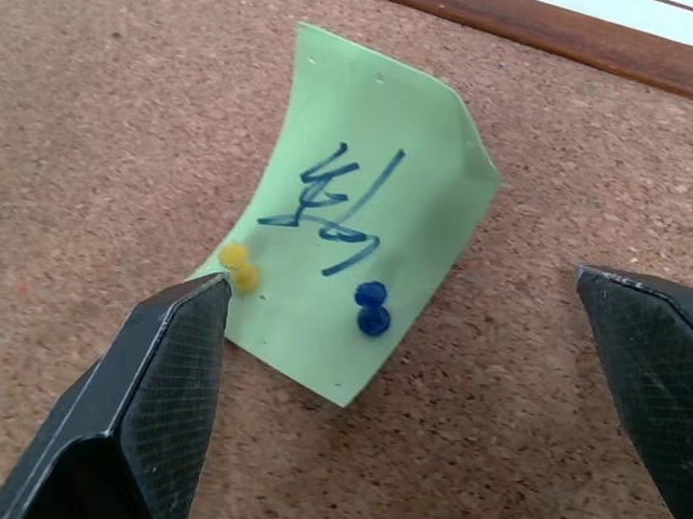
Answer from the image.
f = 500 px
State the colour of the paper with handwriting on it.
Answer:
The paper is light green.
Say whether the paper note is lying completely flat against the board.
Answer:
No, it is curled.
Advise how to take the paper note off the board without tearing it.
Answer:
Remove the pins first, then lift gently.
Tell me how far into the scene pixel (405, 23) sits, measured from the camera. Answer in mm.
Answer:
Approximately 160 mm
Would you say the blue pushpin at (369, 313) is behind pixel (542, 56), depth-wise, from the camera's view?
Answer:
No
